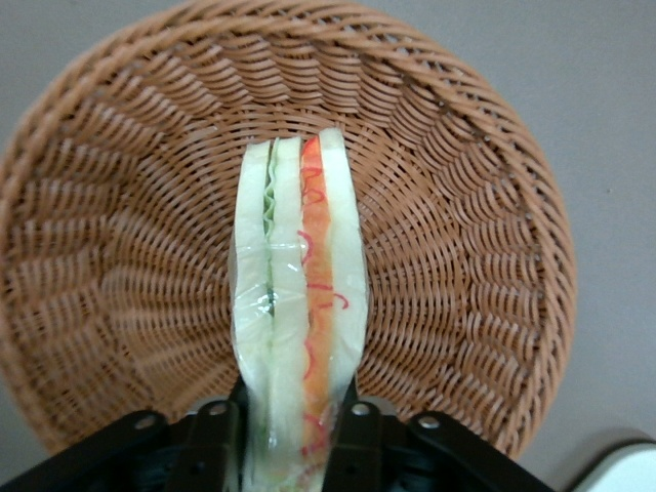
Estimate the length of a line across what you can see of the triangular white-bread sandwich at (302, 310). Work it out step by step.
Real size ≈ 4.8 cm
Opposite edges: (231, 312), (367, 309)
Size in pixels = √((367 - 231)² + (312 - 309)²) = 136 px
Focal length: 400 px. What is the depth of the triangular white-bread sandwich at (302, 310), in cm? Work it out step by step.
Depth = focal length · real size / size in pixels = 400 · 4.8 / 136 = 14.1 cm
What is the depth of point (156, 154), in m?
0.22
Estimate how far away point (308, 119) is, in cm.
21.7
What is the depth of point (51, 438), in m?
0.21
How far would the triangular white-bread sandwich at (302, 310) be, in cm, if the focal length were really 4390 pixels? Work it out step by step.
Depth = focal length · real size / size in pixels = 4390 · 4.8 / 136 = 154.9 cm
